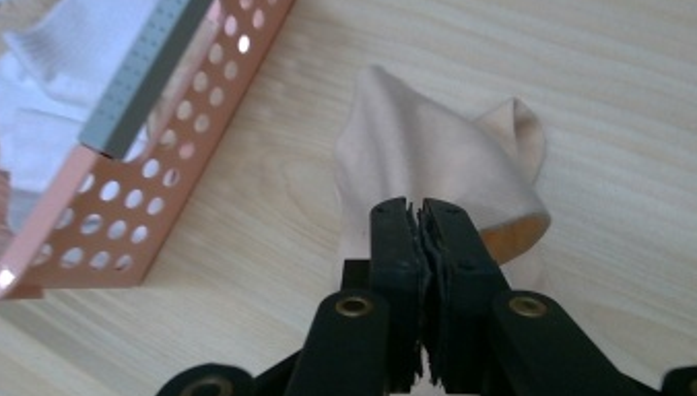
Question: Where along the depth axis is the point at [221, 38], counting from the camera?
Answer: Around 20.6 cm.

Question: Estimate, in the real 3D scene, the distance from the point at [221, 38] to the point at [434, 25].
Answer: Around 10.6 cm.

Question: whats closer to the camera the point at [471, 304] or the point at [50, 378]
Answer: The point at [471, 304].

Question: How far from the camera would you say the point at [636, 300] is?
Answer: Around 18.1 cm.

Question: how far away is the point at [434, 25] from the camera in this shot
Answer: Around 23.1 cm.

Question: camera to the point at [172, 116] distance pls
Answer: Around 19.7 cm.

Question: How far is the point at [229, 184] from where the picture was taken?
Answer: Around 23.4 cm.

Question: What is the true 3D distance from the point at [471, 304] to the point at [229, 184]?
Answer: Around 18.0 cm.

